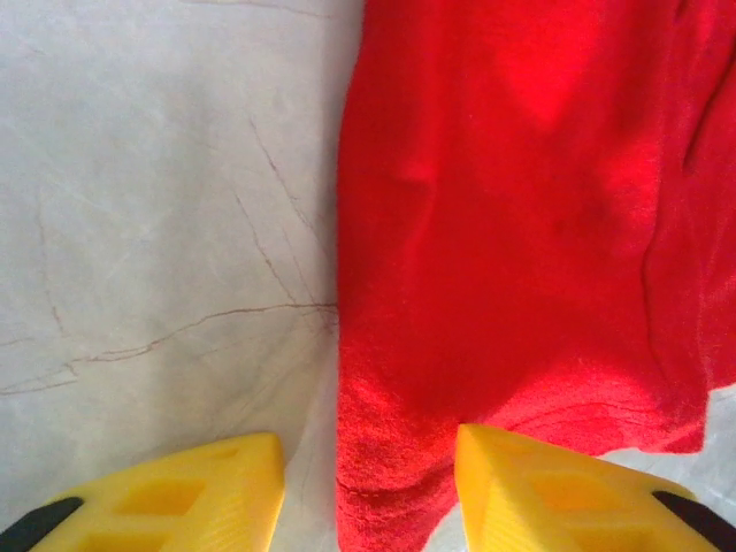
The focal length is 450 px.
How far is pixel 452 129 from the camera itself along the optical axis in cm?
8.8

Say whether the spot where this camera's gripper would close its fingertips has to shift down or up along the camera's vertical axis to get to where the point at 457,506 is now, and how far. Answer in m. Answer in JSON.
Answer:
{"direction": "down", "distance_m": 0.026}

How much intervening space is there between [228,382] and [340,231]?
34mm

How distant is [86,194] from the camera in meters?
0.064

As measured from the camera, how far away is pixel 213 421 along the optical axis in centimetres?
8.2

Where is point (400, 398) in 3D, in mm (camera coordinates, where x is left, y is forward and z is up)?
(-8, 92, -25)

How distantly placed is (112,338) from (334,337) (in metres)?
0.039

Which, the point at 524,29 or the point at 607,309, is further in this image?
the point at 607,309

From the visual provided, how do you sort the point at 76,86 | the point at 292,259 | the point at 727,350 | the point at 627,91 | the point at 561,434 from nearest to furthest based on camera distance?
the point at 76,86 < the point at 292,259 < the point at 627,91 < the point at 561,434 < the point at 727,350

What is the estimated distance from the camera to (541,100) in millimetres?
97

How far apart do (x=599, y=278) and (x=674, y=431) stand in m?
0.054

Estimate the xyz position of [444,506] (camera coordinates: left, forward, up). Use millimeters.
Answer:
(-20, 108, -55)

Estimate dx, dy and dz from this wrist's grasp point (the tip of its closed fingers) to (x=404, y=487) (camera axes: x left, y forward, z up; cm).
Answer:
(-0.9, 0.5, -1.0)

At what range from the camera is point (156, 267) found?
0.071 m

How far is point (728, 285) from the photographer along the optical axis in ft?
0.493

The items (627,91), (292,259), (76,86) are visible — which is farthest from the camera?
(627,91)

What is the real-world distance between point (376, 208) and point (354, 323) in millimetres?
22

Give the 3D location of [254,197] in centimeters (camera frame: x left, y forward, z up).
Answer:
(1.8, 7.6, 1.3)

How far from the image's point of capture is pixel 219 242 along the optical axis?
0.075m

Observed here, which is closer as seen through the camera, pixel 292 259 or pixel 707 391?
pixel 292 259

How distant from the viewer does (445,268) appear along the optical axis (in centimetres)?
9.4

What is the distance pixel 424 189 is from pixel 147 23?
0.168 feet

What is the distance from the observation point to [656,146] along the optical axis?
0.106 metres

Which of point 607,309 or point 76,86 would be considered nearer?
point 76,86

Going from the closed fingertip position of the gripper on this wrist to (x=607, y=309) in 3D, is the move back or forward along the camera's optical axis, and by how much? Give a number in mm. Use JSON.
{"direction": "forward", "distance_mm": 25}

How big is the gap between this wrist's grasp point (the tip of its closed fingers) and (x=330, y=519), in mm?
22
